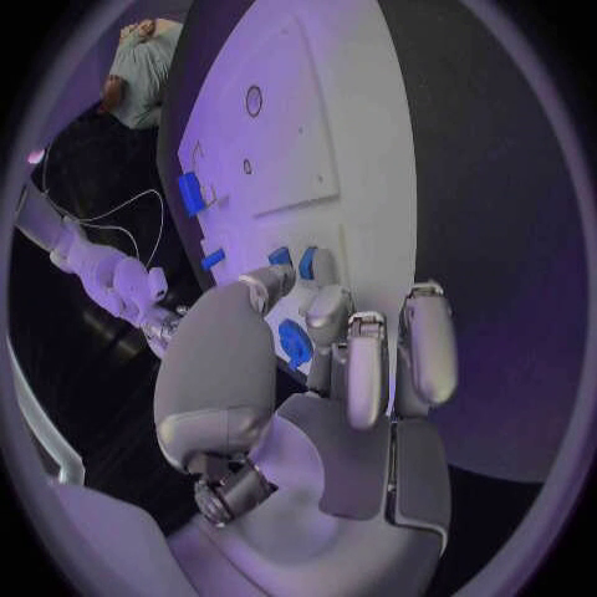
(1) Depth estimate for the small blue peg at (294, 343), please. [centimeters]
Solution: 22.8
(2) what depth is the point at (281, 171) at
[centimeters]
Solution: 12.0
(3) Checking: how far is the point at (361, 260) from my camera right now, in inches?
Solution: 4.8
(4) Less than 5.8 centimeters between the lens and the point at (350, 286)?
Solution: no
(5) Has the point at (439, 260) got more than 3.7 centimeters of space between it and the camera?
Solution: yes
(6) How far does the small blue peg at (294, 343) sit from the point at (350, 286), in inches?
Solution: 4.6
